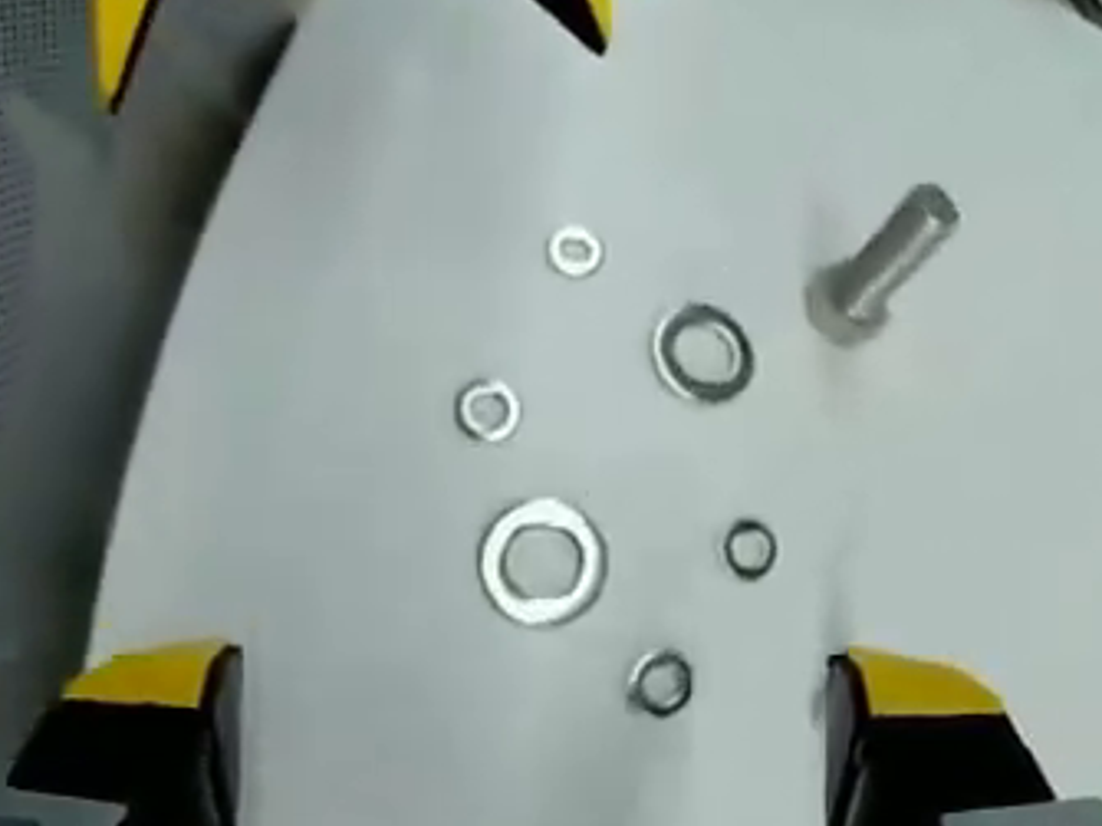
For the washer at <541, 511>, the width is 35 mm.
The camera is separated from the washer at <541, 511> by 198 mm.
